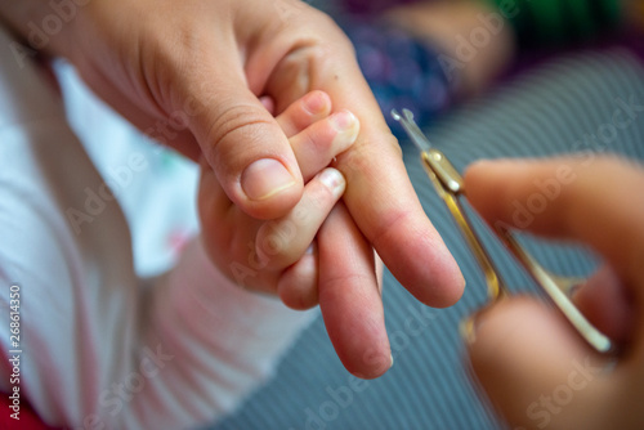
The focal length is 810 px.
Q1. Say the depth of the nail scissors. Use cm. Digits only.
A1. 19.4

